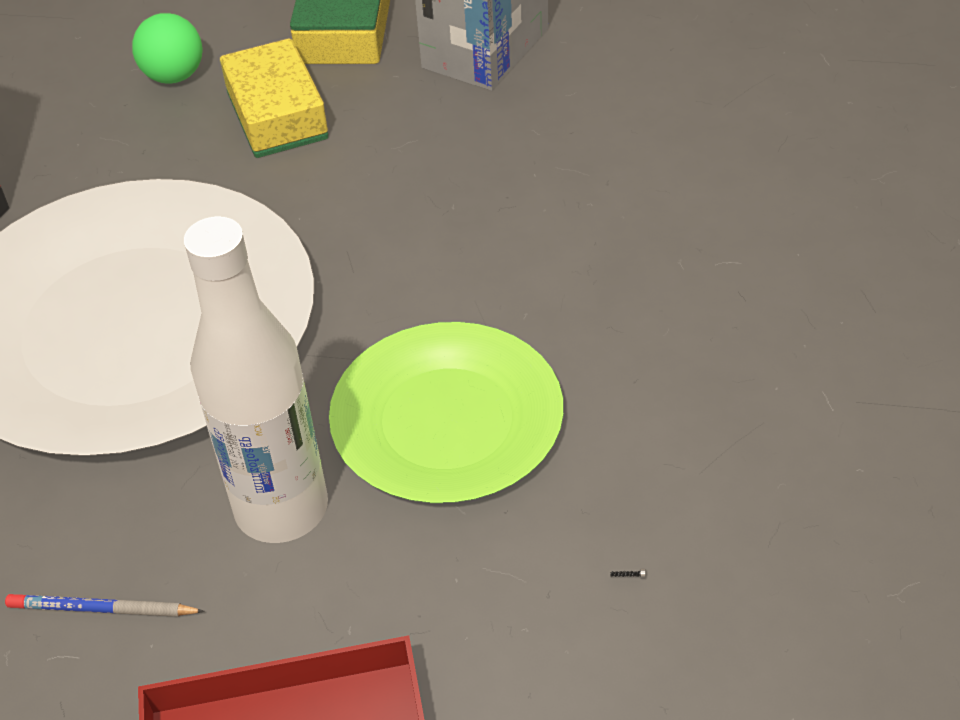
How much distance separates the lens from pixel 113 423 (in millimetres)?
945

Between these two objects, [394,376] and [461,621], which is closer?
[461,621]

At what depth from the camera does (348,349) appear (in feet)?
3.26

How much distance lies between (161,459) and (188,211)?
0.22 meters

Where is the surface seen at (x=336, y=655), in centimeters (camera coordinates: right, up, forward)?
(-8.0, -16.5, 80.3)

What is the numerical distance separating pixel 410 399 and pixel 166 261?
231mm

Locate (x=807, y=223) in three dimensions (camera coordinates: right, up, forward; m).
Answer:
(0.240, 0.100, 1.056)

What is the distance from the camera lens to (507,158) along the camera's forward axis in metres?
1.12

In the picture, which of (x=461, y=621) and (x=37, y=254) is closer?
(x=461, y=621)

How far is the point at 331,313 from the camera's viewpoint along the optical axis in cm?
101.7

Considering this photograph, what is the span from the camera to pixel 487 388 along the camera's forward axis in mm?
959

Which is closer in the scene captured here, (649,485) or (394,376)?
(649,485)

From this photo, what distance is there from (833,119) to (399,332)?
40.4 centimetres

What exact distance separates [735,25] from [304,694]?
2.297ft

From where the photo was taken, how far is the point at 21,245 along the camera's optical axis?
41.54 inches

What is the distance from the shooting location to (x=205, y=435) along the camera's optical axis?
0.95m

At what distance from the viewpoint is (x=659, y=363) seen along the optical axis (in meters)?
0.97

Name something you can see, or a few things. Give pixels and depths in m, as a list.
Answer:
- plate (446, 412): 0.946 m
- pen (99, 605): 0.855 m
